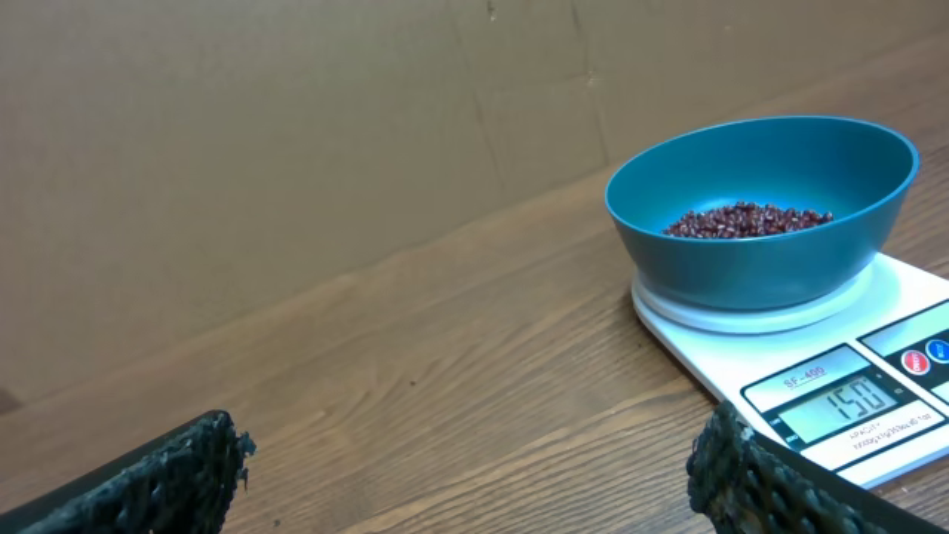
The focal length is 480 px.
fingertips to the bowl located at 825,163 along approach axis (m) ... 0.251
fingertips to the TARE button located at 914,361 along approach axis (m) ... 0.130
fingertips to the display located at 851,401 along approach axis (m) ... 0.116
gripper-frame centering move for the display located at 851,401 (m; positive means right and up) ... 0.190, -0.094
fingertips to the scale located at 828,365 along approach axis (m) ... 0.138
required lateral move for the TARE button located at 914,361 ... right
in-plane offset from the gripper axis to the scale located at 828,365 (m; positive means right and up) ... 0.190, -0.088
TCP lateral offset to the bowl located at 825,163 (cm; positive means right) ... 23.5
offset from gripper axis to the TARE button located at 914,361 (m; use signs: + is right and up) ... 0.226, -0.079
